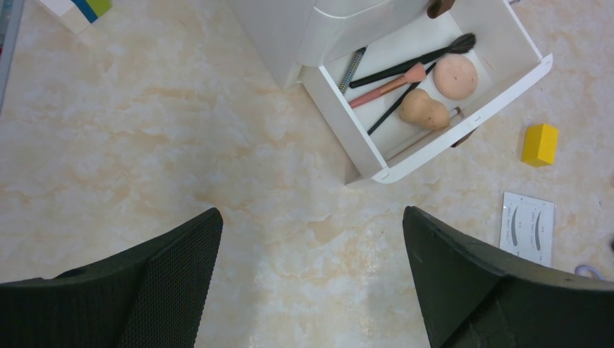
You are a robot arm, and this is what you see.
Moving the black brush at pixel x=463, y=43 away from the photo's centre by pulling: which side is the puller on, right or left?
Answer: Right.
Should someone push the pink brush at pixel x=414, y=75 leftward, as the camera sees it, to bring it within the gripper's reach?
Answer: Yes.
